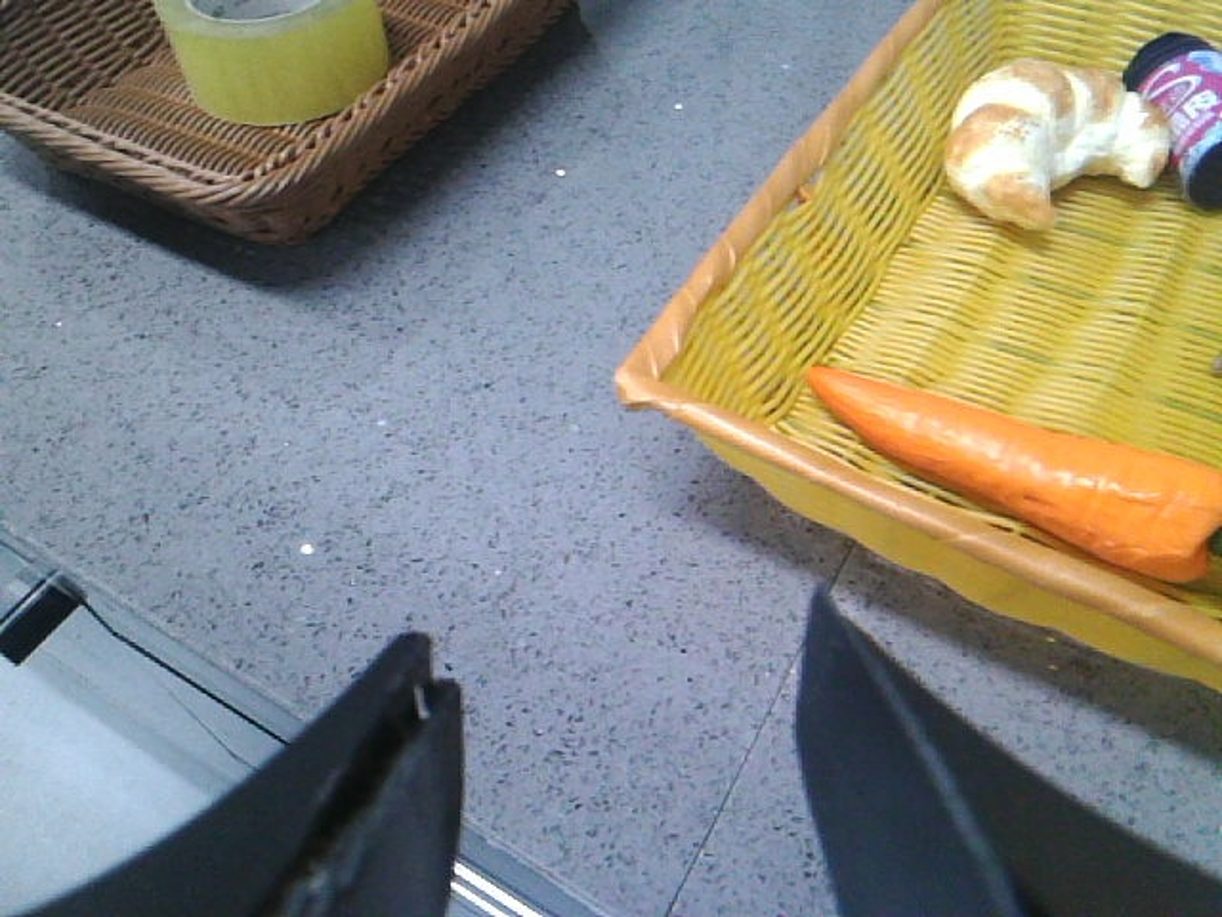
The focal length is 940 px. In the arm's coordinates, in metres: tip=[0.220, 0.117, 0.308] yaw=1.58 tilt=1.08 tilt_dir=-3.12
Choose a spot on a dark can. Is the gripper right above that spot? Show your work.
Dark can: at (1194, 106)
Where the gripper would land: below the picture
Gap right in the picture: about 0.258 m
Gap up in the picture: about 0.337 m
Picture right, in the arm's axes = (cos(yaw), sin(yaw)) = (cos(1.58), sin(1.58)) = (-0.009, 1.000)
Picture up, in the arm's axes = (-sin(yaw), cos(yaw)) = (-1.000, -0.009)
Move = gap right * picture right + gap up * picture up = 0.258 * (-0.009, 1.000) + 0.337 * (-1.000, -0.009) = (-0.339, 0.255) m
New position = tip + move = (0.220, 0.117) + (-0.339, 0.255) = (-0.119, 0.372) m
Length of the move = sqrt((-0.339)^2 + 0.255^2) = 0.424 m
Lined up (within 0.02 m)? 0.424 >= 0.02, so no
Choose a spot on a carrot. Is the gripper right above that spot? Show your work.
Carrot: at (1022, 465)
Where the gripper would land: below the picture
Gap right in the picture: about 0.129 m
Gap up in the picture: about 0.145 m
Picture right, in the arm's axes = (cos(yaw), sin(yaw)) = (cos(1.58), sin(1.58)) = (-0.009, 1.000)
Picture up, in the arm's axes = (-sin(yaw), cos(yaw)) = (-1.000, -0.009)
Move = gap right * picture right + gap up * picture up = 0.129 * (-0.009, 1.000) + 0.145 * (-1.000, -0.009) = (-0.146, 0.128) m
New position = tip + move = (0.220, 0.117) + (-0.146, 0.128) = (0.074, 0.245) m
Length of the move = sqrt((-0.146)^2 + 0.128^2) = 0.194 m
Lined up (within 0.02 m)? 0.194 >= 0.02, so no
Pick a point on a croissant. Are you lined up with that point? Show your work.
Croissant: at (1041, 125)
Where the gripper would land: below the picture
Gap right in the picture: about 0.186 m
Gap up in the picture: about 0.324 m
Picture right, in the arm's axes = (cos(yaw), sin(yaw)) = (cos(1.58), sin(1.58)) = (-0.009, 1.000)
Picture up, in the arm's axes = (-sin(yaw), cos(yaw)) = (-1.000, -0.009)
Move = gap right * picture right + gap up * picture up = 0.186 * (-0.009, 1.000) + 0.324 * (-1.000, -0.009) = (-0.326, 0.183) m
New position = tip + move = (0.220, 0.117) + (-0.326, 0.183) = (-0.106, 0.300) m
Length of the move = sqrt((-0.326)^2 + 0.183^2) = 0.374 m
Lined up (within 0.02 m)? 0.374 >= 0.02, so no
